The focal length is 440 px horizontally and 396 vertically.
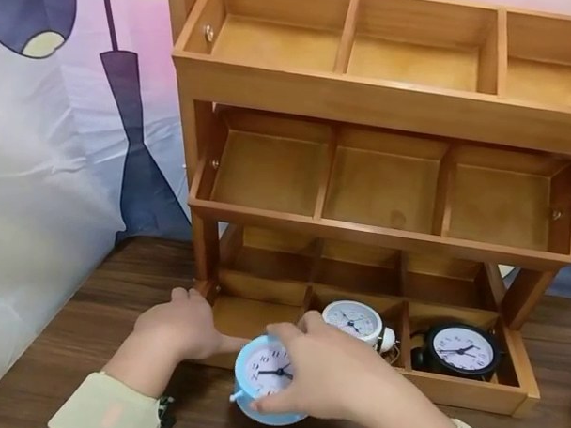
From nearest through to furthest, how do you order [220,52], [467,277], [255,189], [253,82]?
1. [253,82]
2. [220,52]
3. [255,189]
4. [467,277]

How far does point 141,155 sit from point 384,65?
330 mm

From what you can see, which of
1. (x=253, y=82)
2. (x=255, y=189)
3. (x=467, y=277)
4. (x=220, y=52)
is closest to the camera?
(x=253, y=82)

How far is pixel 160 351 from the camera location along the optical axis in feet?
1.230

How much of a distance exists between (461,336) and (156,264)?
1.464 ft

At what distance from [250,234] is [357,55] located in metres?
0.384

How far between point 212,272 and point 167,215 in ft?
0.504

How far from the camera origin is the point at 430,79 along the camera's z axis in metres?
0.419

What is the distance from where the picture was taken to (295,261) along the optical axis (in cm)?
71.6

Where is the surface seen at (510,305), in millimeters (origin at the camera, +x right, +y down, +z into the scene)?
(299, 134, 556)

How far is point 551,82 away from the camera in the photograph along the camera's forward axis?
423 mm

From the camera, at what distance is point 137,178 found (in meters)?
0.615

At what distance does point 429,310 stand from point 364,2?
416 mm

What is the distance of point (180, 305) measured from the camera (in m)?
0.469

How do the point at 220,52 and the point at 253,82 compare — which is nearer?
the point at 253,82

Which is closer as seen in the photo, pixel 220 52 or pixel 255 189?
pixel 220 52

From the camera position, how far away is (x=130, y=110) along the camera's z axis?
553 mm

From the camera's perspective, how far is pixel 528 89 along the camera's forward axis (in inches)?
16.64

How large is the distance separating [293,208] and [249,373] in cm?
19.8

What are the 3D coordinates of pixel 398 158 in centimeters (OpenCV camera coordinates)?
(13.2, -7.2, 51.9)

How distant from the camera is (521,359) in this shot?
48.7 cm

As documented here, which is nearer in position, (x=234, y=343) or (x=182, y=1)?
(x=182, y=1)

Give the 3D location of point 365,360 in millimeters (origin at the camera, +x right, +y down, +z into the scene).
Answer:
(61, 126, 328)
